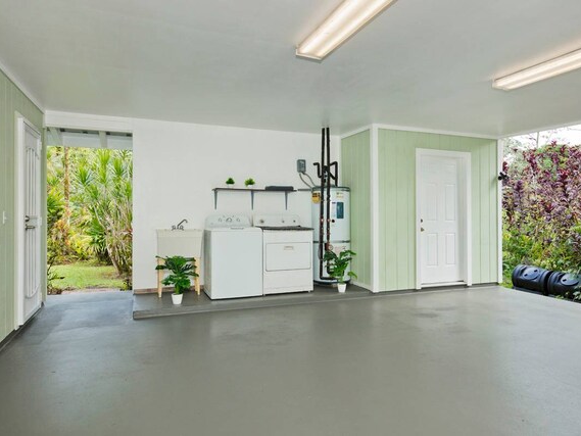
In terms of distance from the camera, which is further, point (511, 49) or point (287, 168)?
point (287, 168)

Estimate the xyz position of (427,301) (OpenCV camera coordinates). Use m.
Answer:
(1.94, 1.18, 5.29)

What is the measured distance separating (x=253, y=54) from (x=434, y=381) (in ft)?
9.74

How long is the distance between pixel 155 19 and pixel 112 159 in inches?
203

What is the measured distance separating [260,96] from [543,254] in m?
6.25

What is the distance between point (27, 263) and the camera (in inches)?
165

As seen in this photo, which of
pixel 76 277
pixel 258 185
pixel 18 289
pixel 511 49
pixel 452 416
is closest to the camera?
pixel 452 416

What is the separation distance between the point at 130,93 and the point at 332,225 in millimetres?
3397

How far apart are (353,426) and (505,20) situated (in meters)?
2.87

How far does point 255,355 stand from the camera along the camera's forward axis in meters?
3.25

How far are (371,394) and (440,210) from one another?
442cm

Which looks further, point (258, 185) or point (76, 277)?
point (76, 277)

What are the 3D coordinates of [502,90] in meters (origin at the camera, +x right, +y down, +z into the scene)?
(2.32, -1.39, 4.08)

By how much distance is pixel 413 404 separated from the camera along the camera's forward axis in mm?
2391

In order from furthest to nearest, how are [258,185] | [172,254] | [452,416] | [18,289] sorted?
1. [258,185]
2. [172,254]
3. [18,289]
4. [452,416]

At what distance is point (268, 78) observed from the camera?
3757 millimetres

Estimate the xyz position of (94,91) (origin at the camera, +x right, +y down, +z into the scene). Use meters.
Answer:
(-2.20, -1.42, 4.20)

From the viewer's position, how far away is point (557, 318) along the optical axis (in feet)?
14.7

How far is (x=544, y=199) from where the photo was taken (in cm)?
722

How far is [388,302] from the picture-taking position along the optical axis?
5.22 m

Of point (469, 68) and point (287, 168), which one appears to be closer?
point (469, 68)

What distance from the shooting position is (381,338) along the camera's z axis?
371cm

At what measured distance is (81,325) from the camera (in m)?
4.16
